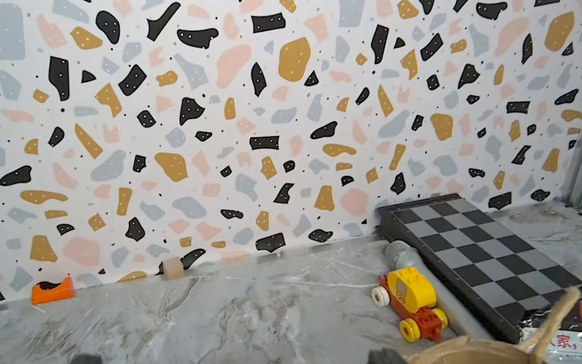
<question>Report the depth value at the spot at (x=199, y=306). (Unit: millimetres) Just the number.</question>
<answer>622</answer>
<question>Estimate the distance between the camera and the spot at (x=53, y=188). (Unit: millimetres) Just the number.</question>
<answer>561</answer>
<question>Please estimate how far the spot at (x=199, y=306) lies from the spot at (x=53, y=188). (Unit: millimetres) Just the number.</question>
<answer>281</answer>
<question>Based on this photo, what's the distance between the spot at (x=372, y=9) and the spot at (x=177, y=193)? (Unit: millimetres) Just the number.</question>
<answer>419</answer>
